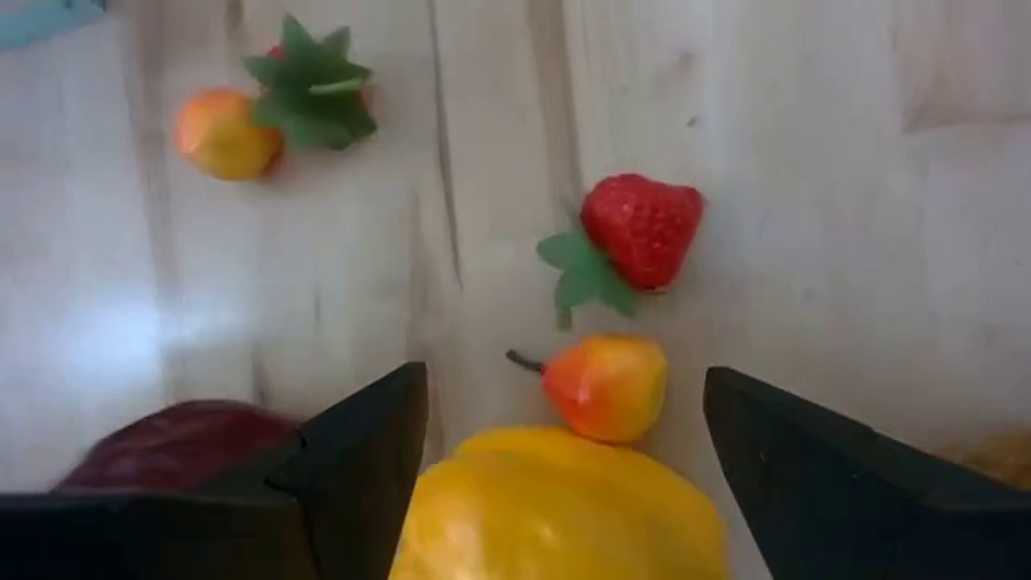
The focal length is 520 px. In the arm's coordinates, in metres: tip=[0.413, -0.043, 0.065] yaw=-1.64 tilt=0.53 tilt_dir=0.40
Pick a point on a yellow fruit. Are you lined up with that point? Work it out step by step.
Yellow fruit: at (556, 508)
Going straight down, the gripper lands at: (585, 380)
Offset right in the picture ≈ -0.002 m
Offset up in the picture ≈ -0.023 m
Picture right, in the arm's axes = (cos(yaw), sin(yaw)) = (cos(-1.64), sin(-1.64)) = (-0.069, -0.998)
Picture up, in the arm's axes = (-sin(yaw), cos(yaw)) = (0.998, -0.069)
Move = offset right × picture right + offset up × picture up = -0.002 × (-0.069, -0.998) + (-0.023) × (0.998, -0.069) = (-0.023, 0.004) m
Goal = tip + move = (0.413, -0.043) + (-0.023, 0.004) = (0.390, -0.039) m
Length of the move = √((-0.023)² + 0.004²) = 0.023 m
Lined up (within 0.02 m)? 0.023 ≥ 0.02, so no
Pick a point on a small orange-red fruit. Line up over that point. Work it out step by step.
Small orange-red fruit: at (608, 387)
Going straight down, the gripper lands at: (585, 380)
Offset right in the picture ≈ 0.005 m
Offset up in the picture ≈ -0.002 m
Picture right, in the arm's axes = (cos(yaw), sin(yaw)) = (cos(-1.64), sin(-1.64)) = (-0.069, -0.998)
Picture up, in the arm's axes = (-sin(yaw), cos(yaw)) = (0.998, -0.069)
Move = offset right × picture right + offset up × picture up = 0.005 × (-0.069, -0.998) + (-0.002) × (0.998, -0.069) = (-0.002, -0.005) m
Goal = tip + move = (0.413, -0.043) + (-0.002, -0.005) = (0.411, -0.048) m
Length of the move = √((-0.002)² + (-0.005)²) = 0.005 m
Lined up before the move (within 0.02 m)? 0.005 < 0.02, so yes
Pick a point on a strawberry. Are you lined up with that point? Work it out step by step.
Strawberry: at (643, 229)
Going straight down, the gripper lands at: (585, 380)
Offset right in the picture ≈ 0.015 m
Offset up in the picture ≈ 0.038 m
Picture right, in the arm's axes = (cos(yaw), sin(yaw)) = (cos(-1.64), sin(-1.64)) = (-0.069, -0.998)
Picture up, in the arm's axes = (-sin(yaw), cos(yaw)) = (0.998, -0.069)
Move = offset right × picture right + offset up × picture up = 0.015 × (-0.069, -0.998) + 0.038 × (0.998, -0.069) = (0.037, -0.018) m
Goal = tip + move = (0.413, -0.043) + (0.037, -0.018) = (0.450, -0.061) m
Length of the move = √(0.037² + (-0.018)²) = 0.041 m
Lined up (within 0.02 m)? 0.041 ≥ 0.02, so no
